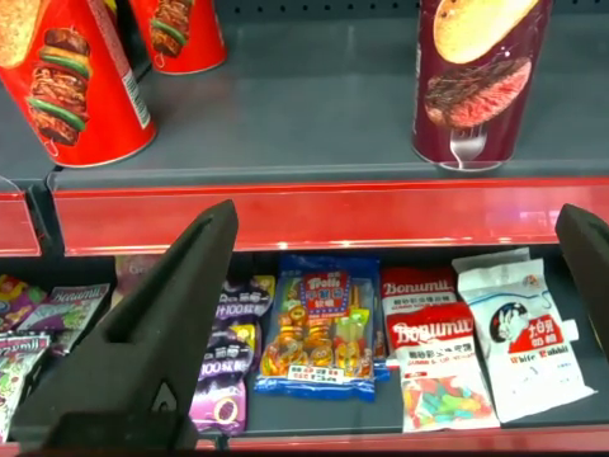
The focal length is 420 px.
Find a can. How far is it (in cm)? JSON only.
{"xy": [48, 43], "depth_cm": 21.7}
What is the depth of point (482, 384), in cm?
56.0
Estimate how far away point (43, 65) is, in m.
0.221
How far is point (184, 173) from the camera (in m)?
0.253
